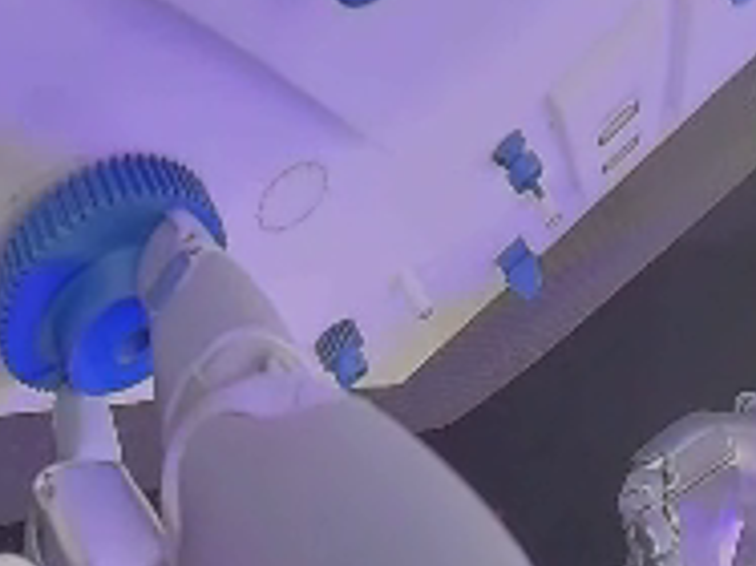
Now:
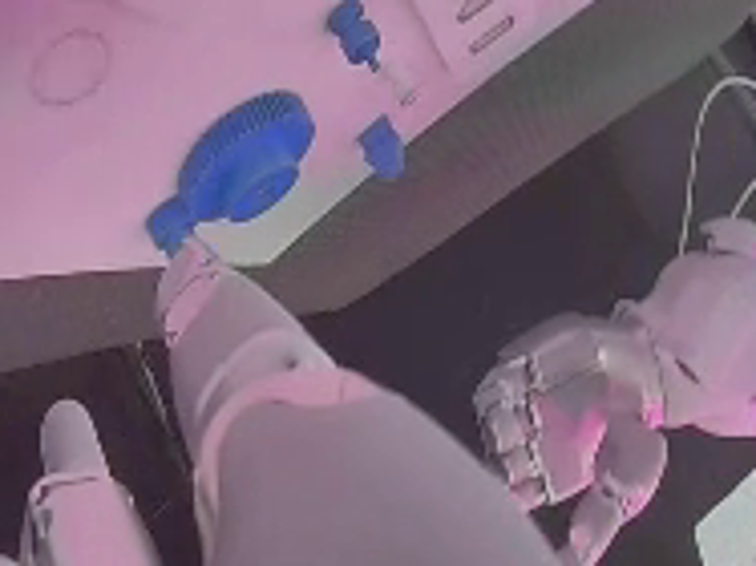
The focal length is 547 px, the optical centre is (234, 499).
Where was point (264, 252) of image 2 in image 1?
[401, 371]
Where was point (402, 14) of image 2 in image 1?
[553, 142]
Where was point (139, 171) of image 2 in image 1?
[323, 294]
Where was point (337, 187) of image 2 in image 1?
[472, 306]
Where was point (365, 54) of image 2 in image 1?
[530, 183]
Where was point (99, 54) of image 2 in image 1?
[316, 183]
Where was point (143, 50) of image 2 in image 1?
[351, 180]
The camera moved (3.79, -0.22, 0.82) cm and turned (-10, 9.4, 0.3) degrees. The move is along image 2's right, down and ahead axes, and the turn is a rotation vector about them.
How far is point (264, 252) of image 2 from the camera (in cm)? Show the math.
In image 1: (401, 371)
Lens distortion: too large to triangulate
Depth by eye ≈ 36.5 cm
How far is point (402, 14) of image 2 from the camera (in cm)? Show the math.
In image 1: (553, 142)
Lens distortion: too large to triangulate
Depth by eye ≈ 18.1 cm
